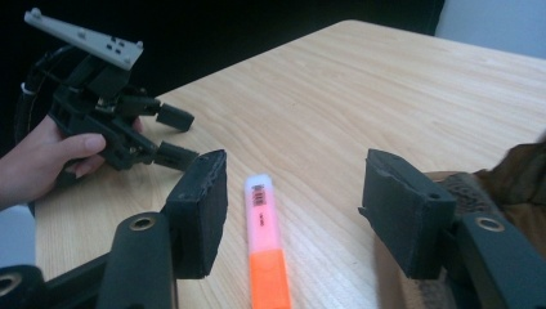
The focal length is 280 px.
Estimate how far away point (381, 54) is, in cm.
44.1
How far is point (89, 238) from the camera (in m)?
0.25
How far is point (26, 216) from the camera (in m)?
0.28
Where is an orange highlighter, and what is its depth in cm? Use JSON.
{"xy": [265, 254], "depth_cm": 19.6}
